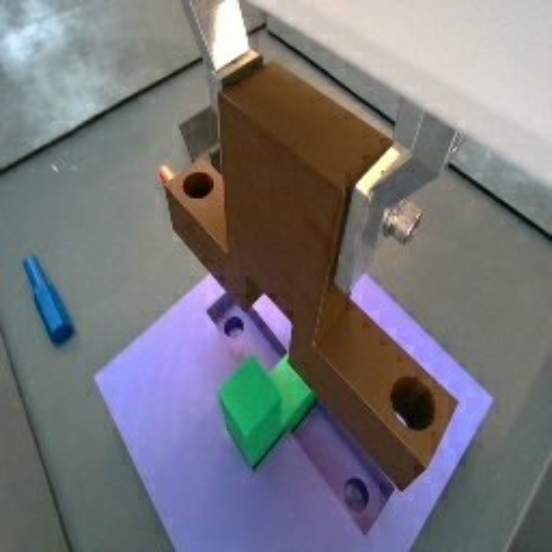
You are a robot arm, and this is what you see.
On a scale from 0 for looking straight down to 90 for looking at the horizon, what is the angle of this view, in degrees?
37 deg.
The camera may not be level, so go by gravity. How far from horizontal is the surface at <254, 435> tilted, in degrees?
87 deg.
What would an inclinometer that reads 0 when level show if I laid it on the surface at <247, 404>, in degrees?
0 deg.
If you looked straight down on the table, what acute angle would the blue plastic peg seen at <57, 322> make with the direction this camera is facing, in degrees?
42 deg.
